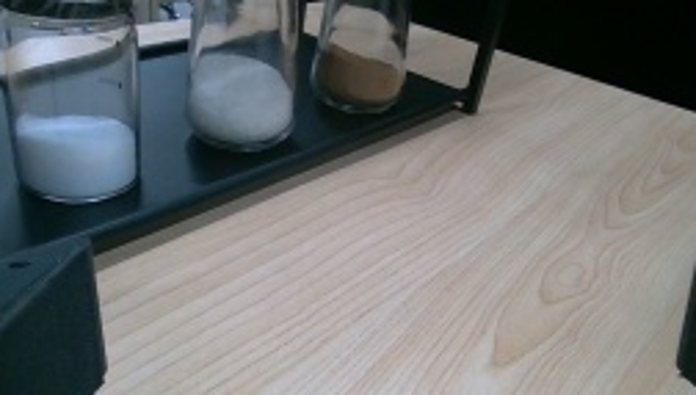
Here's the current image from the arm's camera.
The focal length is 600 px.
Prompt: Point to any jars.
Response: x=73, y=98

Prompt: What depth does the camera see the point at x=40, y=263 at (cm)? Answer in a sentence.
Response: The camera is 8.1 centimetres from the point at x=40, y=263.

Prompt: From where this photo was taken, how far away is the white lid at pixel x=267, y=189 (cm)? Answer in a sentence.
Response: I don't see the white lid anywhere in the frame.

